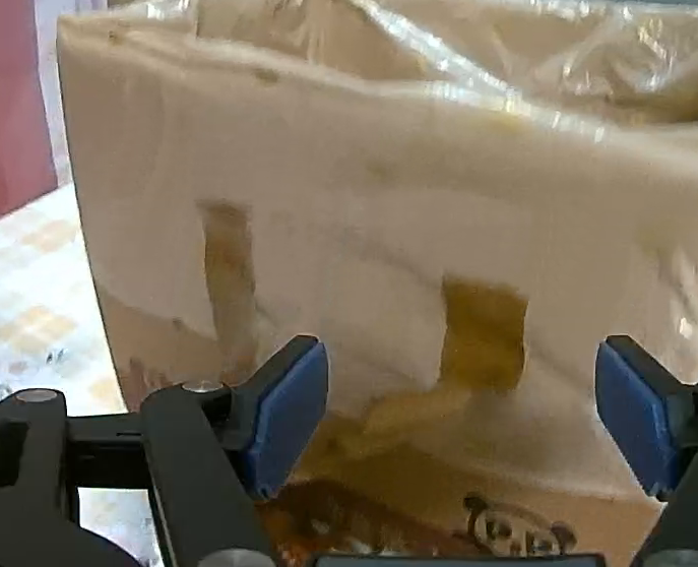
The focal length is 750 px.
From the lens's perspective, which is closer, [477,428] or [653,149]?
[653,149]

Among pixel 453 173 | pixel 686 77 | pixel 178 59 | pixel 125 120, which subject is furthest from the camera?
pixel 686 77

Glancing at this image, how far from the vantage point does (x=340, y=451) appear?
29.9 cm

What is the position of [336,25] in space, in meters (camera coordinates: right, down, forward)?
(-0.009, -0.155, 0.442)

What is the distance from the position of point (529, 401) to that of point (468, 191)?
7.3 centimetres

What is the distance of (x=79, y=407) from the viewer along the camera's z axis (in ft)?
1.405

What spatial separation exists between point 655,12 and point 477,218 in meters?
0.201

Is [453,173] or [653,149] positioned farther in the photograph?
[453,173]

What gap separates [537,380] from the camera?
0.231 metres

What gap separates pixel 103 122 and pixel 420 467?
0.191 m

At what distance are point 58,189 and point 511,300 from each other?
63.7 centimetres

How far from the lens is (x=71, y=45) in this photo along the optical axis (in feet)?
0.990

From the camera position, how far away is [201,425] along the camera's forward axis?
0.091 meters

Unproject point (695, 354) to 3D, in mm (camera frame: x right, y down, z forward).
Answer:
(95, 22, 196)

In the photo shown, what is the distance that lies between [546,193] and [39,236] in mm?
527

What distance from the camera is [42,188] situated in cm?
72.8

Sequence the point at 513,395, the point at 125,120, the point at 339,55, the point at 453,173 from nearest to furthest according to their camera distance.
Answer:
1. the point at 453,173
2. the point at 513,395
3. the point at 125,120
4. the point at 339,55

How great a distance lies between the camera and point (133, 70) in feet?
0.911

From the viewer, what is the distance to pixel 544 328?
221 millimetres

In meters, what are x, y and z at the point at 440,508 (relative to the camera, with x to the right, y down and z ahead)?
(0.034, 0.090, 0.292)

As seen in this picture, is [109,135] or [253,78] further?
[109,135]

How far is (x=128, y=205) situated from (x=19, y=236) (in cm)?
35.3

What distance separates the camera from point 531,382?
23.3cm
